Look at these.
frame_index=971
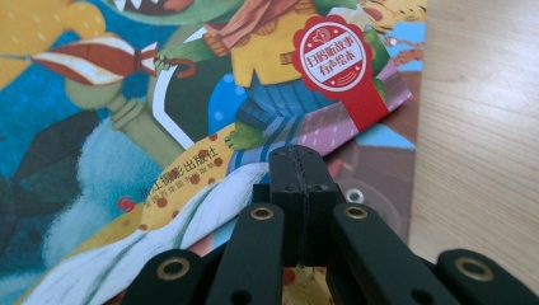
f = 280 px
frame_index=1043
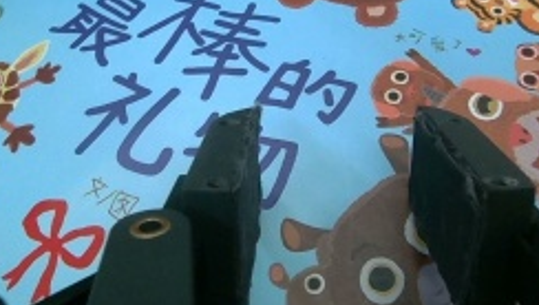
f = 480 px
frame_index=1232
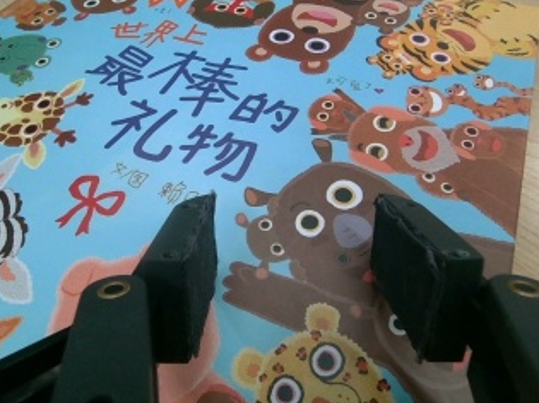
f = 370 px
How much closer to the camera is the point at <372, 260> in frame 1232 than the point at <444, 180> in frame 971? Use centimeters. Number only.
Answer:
2.1
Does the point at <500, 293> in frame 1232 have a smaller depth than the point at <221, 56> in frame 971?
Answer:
Yes
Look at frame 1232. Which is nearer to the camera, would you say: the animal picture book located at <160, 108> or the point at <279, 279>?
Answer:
point at <279, 279>
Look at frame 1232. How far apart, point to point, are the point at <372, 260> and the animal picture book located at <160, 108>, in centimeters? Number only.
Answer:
10.3
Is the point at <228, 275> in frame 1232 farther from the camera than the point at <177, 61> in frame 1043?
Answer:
No
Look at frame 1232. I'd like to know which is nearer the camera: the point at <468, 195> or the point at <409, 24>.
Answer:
point at <468, 195>
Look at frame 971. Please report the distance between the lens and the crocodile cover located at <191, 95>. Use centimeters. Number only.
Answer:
10.0
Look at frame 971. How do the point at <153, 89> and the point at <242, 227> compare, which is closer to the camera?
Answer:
point at <242, 227>
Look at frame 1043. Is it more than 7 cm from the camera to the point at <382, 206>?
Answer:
Yes
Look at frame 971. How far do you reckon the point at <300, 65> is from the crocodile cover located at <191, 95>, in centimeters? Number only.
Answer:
4.2
